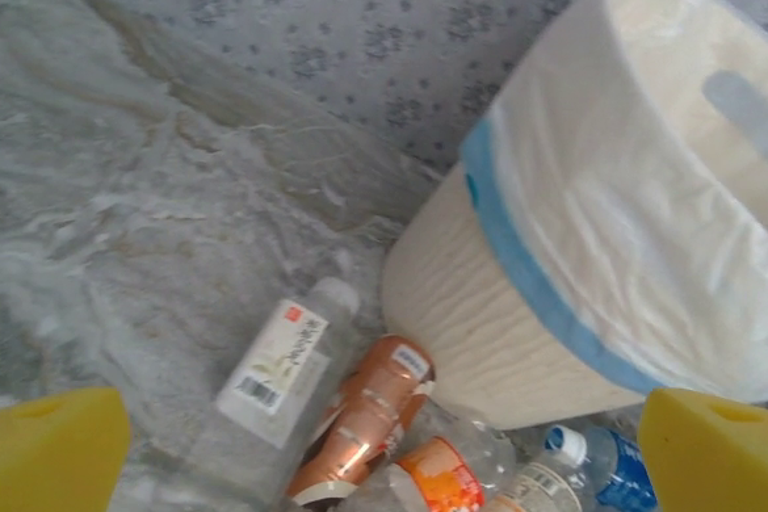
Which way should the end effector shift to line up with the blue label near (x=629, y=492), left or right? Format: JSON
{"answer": "right"}

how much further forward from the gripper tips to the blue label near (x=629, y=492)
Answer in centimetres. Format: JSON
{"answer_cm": 21.6}

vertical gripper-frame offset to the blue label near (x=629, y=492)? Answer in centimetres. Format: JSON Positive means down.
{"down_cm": 30.8}

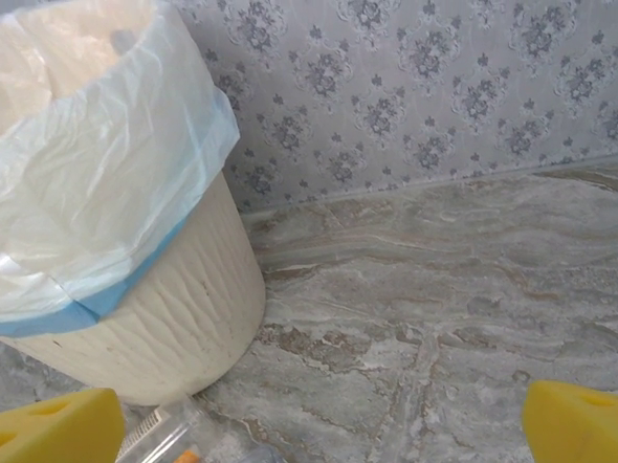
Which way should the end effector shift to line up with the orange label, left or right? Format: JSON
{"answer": "left"}

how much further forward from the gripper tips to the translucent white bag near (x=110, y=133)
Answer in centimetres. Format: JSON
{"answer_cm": 14.7}

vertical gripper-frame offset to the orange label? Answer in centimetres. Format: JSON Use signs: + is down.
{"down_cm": 22.7}

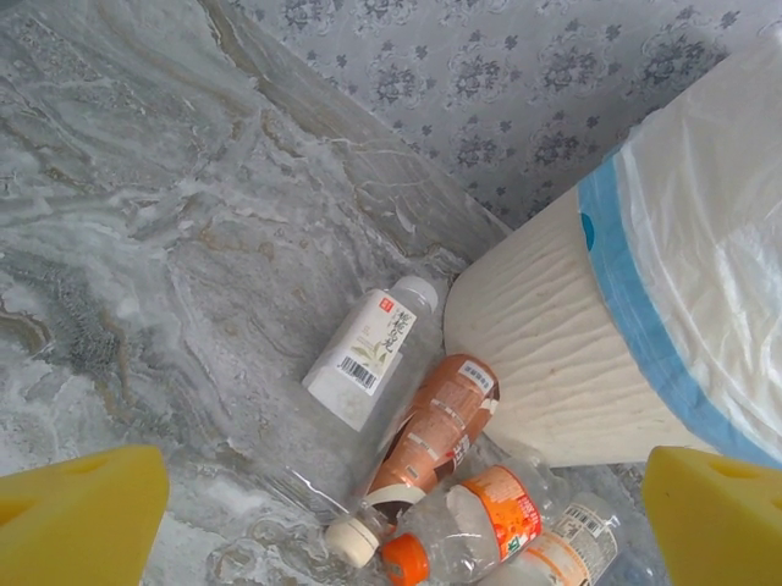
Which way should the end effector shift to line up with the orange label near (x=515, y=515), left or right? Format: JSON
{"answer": "right"}

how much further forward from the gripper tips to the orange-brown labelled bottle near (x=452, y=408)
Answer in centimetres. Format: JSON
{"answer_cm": 20.4}

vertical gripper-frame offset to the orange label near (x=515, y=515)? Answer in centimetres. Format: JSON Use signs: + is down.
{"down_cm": 21.9}

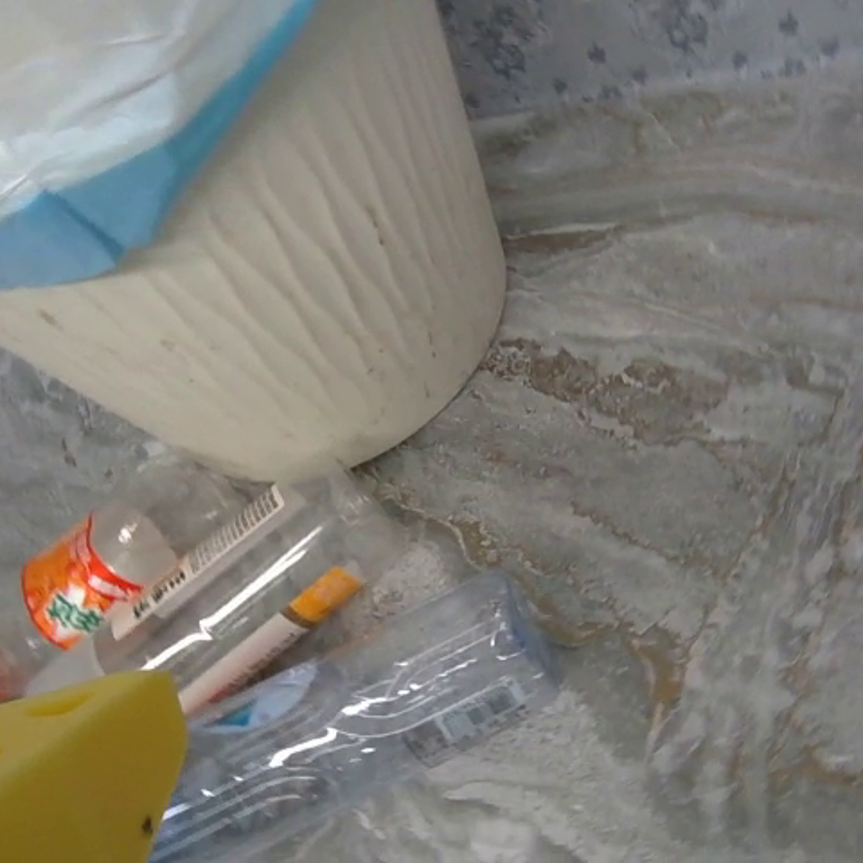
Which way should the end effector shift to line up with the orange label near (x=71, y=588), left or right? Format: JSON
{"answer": "left"}

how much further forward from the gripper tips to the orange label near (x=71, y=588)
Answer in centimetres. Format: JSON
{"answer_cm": 17.2}

